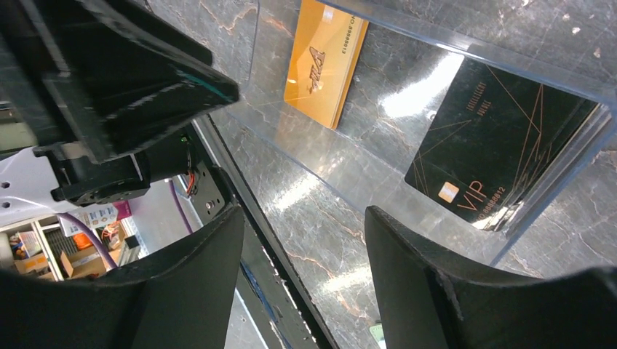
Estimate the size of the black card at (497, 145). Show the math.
True size ~ 8.0 cm
Edges: (460, 216), (531, 81)
Apparent size = sqrt((531 - 460)**2 + (216 - 81)**2) = 153 px
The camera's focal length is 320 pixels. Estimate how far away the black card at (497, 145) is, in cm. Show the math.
Depth = focal length * true size / apparent size = 320 * 8.0 / 153 = 16.7 cm
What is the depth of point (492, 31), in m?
0.160
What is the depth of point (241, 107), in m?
0.328
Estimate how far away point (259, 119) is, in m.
0.312
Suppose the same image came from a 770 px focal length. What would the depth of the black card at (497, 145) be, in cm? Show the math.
Depth = focal length * true size / apparent size = 770 * 8.0 / 153 = 40.3 cm
